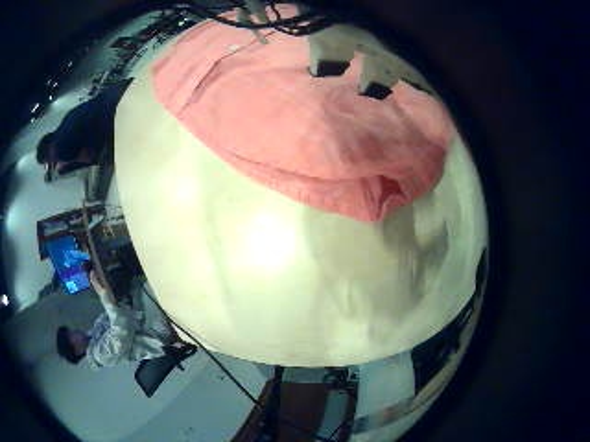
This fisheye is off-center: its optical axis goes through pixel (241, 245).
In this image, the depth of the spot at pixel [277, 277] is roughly one hundred twenty-three millimetres.
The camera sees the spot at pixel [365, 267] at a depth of eighty-four millimetres.
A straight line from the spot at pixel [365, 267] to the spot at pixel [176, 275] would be two hundred thirty-six millimetres long.
